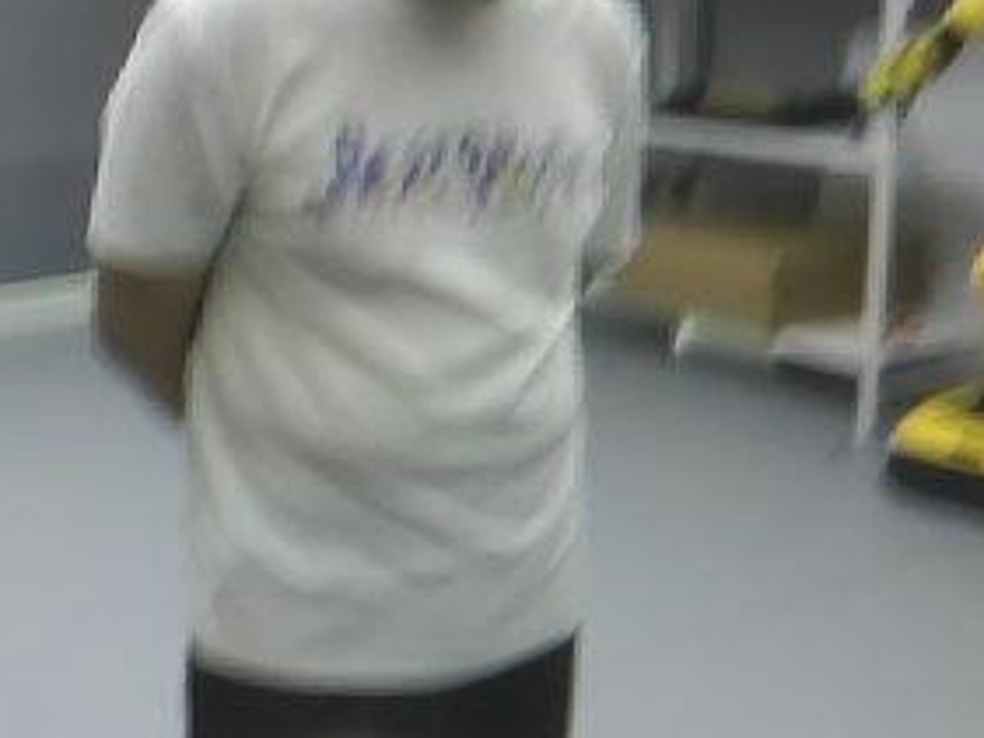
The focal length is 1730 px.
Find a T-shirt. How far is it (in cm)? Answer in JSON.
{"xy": [393, 162], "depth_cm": 134.7}
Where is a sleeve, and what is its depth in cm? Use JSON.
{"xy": [173, 162], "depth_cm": 136.1}
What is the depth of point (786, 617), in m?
3.578
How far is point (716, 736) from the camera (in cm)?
308.1
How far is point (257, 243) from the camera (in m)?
1.389
